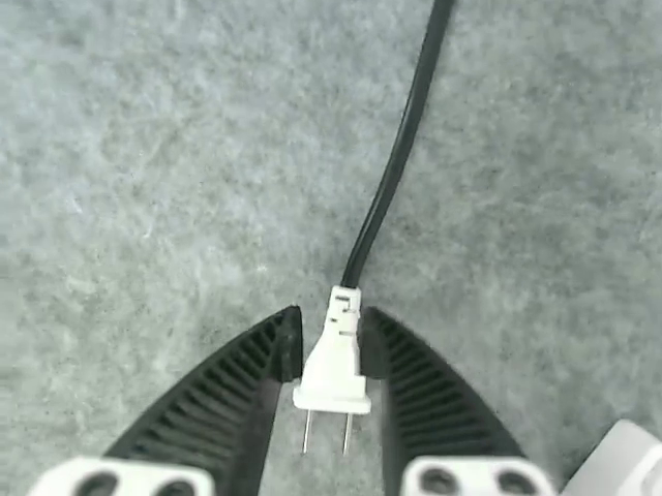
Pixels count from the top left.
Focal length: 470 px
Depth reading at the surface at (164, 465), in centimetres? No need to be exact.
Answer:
About 8 cm.
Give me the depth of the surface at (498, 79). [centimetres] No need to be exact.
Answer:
About 15 cm.
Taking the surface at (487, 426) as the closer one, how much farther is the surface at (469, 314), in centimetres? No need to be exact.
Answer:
About 7 cm.
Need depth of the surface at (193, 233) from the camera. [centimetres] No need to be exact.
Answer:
About 15 cm.
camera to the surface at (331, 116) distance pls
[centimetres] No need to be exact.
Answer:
About 15 cm.
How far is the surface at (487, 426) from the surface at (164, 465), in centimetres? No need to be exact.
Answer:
About 6 cm.
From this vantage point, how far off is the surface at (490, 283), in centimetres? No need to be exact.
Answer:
About 16 cm.
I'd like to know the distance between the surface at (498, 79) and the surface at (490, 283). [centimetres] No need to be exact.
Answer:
About 7 cm.
